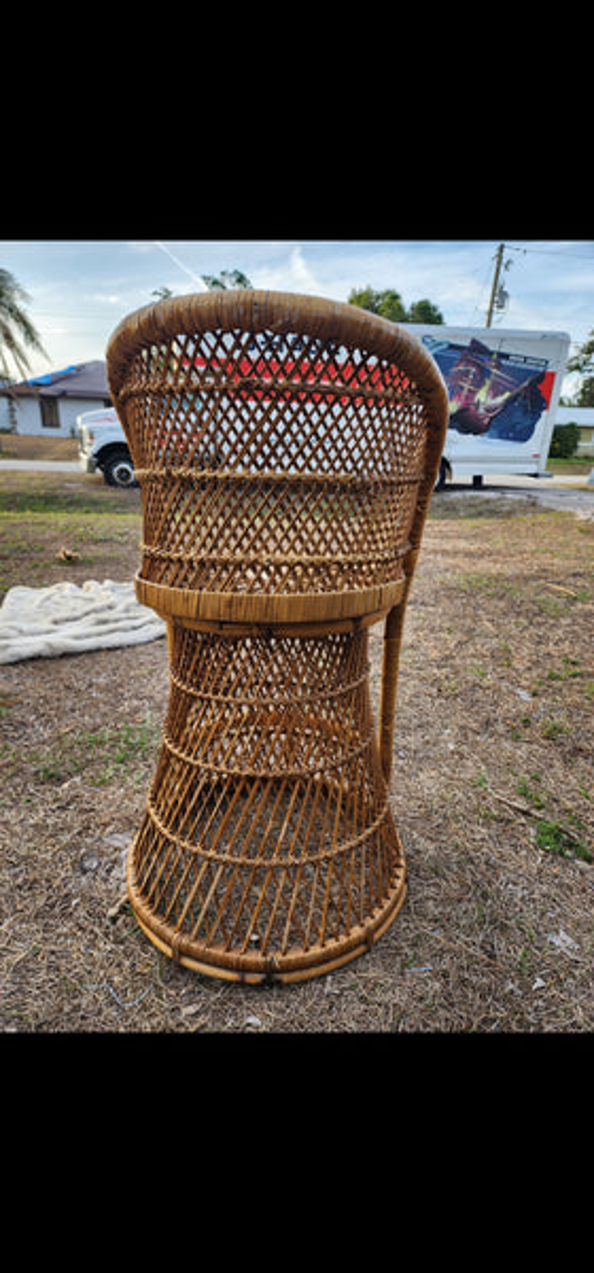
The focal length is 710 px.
Estimate the camera's range to the wicker barstool.
(1) 381.2 inches (2) 182.5 inches (3) 87.3 inches (4) 41.8 inches

4

How much distance separates the camera from the chair base ring?
(1) 45.4 inches (2) 89.4 inches

1

Tell me how far into the scene the point at (198,603) sits, measured from the camera.
(1) 20.5 inches (2) 9.9 inches (3) 4.8 inches (4) 42.1 inches

4

In this picture, how far from the camera is the point at (304,361)?
(1) 40.8 inches (2) 68.5 inches

1

How far is the wicker barstool seen at (274,616) to the chair base ring seen at (266,964)?
(1) 12.9 inches (2) 39.4 inches (3) 22.5 inches (4) 7.4 inches

3

Can you tell how far the point at (338,518) is from the camera?
(1) 43.3 inches (2) 4.4 inches (3) 20.1 inches (4) 9.4 inches

1

depth from camera for the point at (196,1013)
(1) 26.5 inches (2) 44.7 inches (3) 15.7 inches

2

Not the pixel distance, the real one: how far is the point at (304,361) from the point at (196,1013)?
(1) 85.0 inches (2) 40.4 inches (3) 123.3 inches (4) 58.6 inches

2

